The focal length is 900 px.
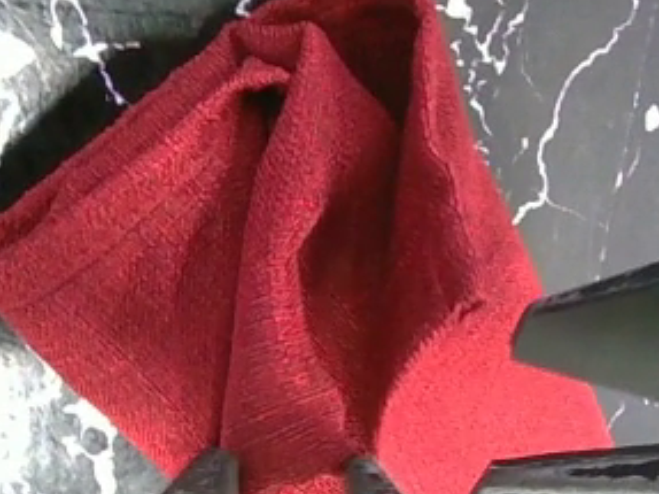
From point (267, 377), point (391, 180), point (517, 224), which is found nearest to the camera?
point (267, 377)

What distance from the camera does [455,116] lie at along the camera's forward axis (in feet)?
0.536

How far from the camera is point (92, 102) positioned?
163 mm

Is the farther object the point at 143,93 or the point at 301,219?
the point at 143,93

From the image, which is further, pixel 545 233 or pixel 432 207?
pixel 545 233

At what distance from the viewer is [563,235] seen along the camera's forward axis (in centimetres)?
24.1

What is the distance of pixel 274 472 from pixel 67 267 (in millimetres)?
47

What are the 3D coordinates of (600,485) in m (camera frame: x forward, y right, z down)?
(0.126, 0.039, 0.034)

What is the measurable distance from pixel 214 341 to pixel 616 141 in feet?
0.457

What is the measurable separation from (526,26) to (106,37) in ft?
0.330

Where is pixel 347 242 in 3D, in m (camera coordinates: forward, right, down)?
(0.156, 0.003, 0.000)

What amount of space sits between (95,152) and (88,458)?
6.6 centimetres

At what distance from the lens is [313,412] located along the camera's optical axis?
0.140m

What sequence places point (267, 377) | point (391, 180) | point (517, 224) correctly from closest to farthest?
1. point (267, 377)
2. point (391, 180)
3. point (517, 224)

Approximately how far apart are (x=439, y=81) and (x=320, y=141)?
2.6 cm

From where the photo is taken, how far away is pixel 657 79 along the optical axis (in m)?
0.244

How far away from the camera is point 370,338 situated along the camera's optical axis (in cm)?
15.6

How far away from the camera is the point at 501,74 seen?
0.702 ft

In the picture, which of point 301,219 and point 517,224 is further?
point 517,224

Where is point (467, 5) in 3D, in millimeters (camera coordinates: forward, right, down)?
(203, 30, -52)

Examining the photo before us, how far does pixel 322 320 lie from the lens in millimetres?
151

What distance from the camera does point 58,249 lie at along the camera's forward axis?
14.1cm

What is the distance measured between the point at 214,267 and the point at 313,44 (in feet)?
0.132
